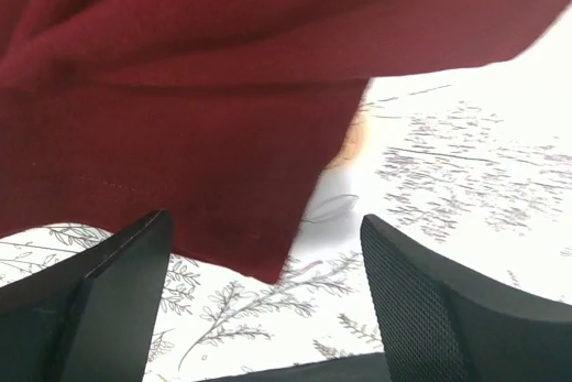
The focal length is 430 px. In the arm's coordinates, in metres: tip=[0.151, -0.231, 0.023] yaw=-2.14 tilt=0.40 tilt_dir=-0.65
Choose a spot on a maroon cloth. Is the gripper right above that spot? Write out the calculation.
Maroon cloth: at (134, 58)
Going straight down, the gripper lands at: (261, 209)
Error right in the picture ~ -0.037 m
Error up in the picture ~ 0.056 m
Picture right, in the arm's axes = (cos(yaw), sin(yaw)) = (cos(-2.14), sin(-2.14)) = (-0.539, -0.842)
Picture up, in the arm's axes = (-sin(yaw), cos(yaw)) = (0.842, -0.539)
Move = error right * picture right + error up * picture up = -0.037 * (-0.539, -0.842) + 0.056 * (0.842, -0.539) = (0.067, 0.001) m
New position = tip + move = (0.151, -0.231) + (0.067, 0.001) = (0.218, -0.230) m
Length of the move = sqrt(0.067**2 + 0.001**2) = 0.067 m
Lined up (within 0.02 m)? 0.067 >= 0.02, so no
